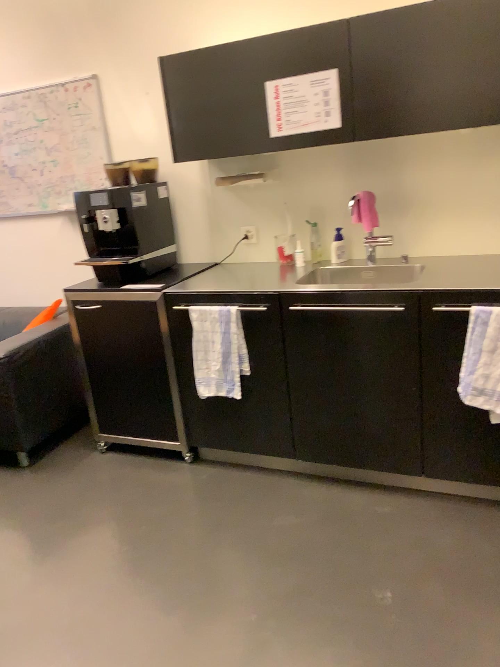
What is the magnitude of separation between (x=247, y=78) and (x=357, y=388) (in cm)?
136

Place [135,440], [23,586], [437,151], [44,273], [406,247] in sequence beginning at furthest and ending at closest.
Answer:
[44,273]
[135,440]
[406,247]
[437,151]
[23,586]

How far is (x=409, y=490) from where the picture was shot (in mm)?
2328

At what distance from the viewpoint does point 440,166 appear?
244cm

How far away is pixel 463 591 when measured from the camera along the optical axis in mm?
1795

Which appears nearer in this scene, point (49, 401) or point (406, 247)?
point (406, 247)

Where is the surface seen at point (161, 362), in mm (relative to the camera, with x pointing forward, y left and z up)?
(2631, 416, -171)

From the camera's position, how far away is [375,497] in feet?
7.62

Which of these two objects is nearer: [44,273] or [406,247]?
[406,247]

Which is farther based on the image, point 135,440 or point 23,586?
point 135,440

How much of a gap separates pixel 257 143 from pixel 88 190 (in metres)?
0.96

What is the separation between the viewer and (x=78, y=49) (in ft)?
9.69

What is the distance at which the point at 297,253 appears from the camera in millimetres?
2793

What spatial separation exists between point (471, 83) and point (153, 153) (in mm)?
1650

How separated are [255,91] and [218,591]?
193 centimetres

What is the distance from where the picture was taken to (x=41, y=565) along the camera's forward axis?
2.13 metres

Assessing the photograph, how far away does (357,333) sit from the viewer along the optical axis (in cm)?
219

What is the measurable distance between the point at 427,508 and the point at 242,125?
1.77m

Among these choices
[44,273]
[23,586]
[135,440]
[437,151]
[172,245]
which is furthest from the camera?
[44,273]

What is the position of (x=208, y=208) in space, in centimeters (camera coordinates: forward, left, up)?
(294, 22, 63)

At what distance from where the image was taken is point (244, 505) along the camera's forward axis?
2365mm

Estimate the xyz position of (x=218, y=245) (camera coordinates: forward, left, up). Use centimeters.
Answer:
(298, 16, 44)

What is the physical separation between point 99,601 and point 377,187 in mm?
2059
